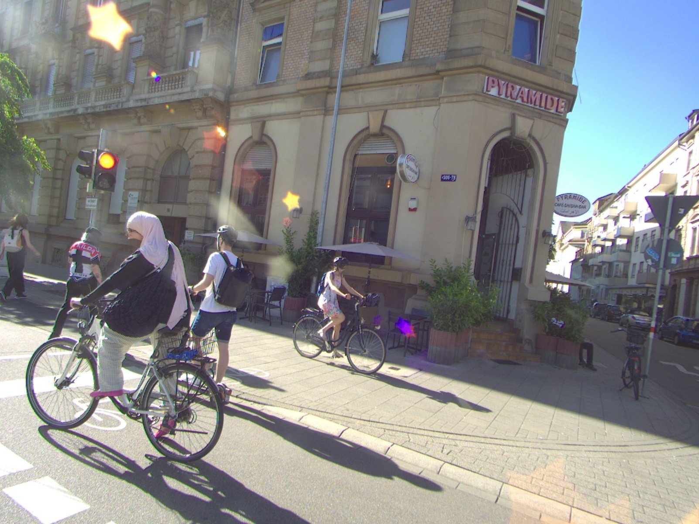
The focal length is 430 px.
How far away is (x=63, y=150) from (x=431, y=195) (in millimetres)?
17464

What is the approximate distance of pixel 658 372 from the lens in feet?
40.5

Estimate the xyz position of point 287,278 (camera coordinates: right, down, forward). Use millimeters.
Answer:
(-1616, 405, 11098)

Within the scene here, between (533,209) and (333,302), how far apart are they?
19.9ft

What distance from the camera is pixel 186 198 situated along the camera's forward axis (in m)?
15.0

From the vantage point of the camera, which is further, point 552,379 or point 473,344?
point 473,344

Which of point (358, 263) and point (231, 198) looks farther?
point (231, 198)

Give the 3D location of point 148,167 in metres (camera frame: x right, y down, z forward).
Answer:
(-7.44, -3.39, 15.74)

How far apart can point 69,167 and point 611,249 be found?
63250mm

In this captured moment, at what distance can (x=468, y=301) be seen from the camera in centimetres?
879

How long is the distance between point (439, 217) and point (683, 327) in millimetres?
19341

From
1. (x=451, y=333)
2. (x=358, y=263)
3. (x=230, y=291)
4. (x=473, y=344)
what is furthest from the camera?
(x=358, y=263)

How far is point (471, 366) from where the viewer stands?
8520 mm

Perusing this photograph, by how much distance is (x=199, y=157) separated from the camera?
46.6ft

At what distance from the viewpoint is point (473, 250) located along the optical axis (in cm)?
1004

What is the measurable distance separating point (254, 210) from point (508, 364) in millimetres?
8321

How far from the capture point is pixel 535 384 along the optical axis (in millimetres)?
7815

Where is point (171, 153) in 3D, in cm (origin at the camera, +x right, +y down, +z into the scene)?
(-651, -382, 1561)

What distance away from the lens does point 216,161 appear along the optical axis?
13967 mm

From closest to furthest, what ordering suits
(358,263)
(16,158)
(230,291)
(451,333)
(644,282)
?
(230,291) → (451,333) → (358,263) → (16,158) → (644,282)

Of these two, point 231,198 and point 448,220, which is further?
point 231,198

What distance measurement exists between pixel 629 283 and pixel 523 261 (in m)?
46.4

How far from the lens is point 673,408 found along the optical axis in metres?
7.87
